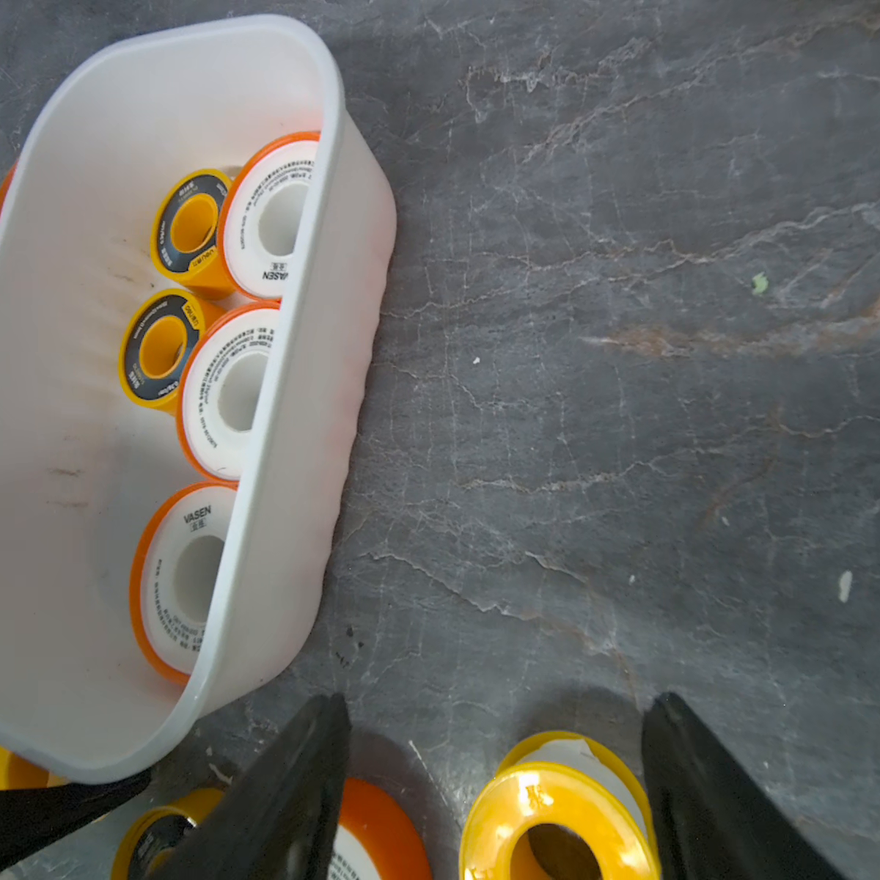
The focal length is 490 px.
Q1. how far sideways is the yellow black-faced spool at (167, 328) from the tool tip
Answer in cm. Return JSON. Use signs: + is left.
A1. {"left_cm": 15.6}

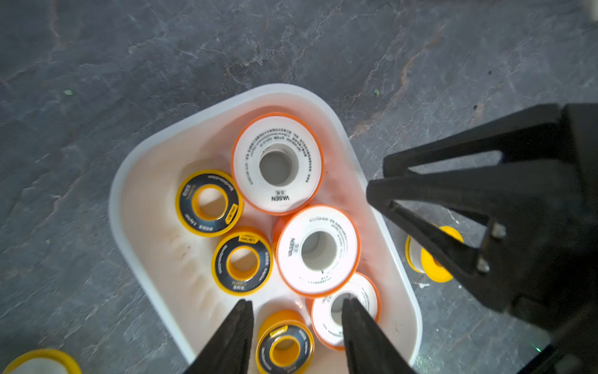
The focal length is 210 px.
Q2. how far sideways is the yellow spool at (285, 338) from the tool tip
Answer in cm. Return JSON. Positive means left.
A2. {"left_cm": 1.1}

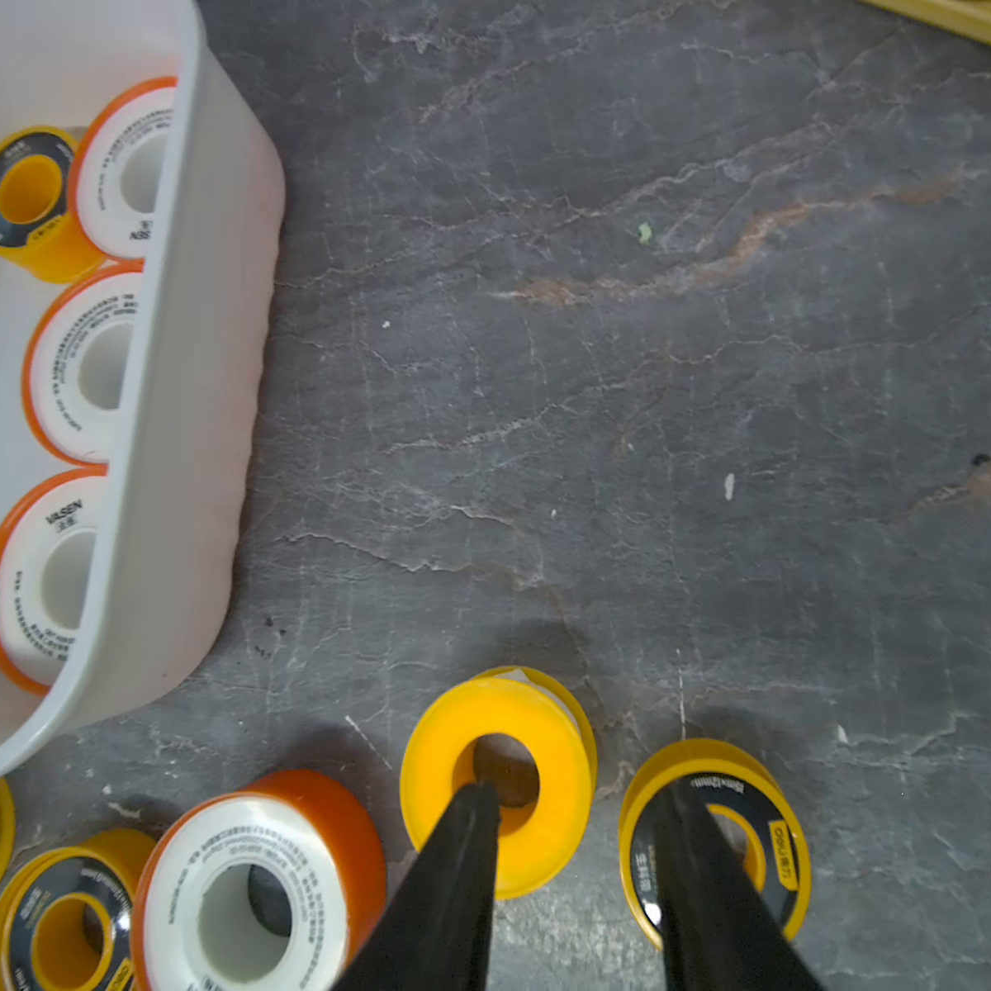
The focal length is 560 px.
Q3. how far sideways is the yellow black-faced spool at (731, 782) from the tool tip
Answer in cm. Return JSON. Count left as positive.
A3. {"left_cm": -4.6}

